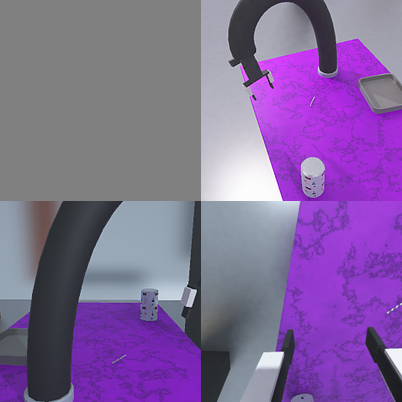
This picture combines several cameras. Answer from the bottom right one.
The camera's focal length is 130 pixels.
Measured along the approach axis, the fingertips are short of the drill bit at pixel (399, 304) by 14.1 centimeters.
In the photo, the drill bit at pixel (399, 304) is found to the right of the gripper.
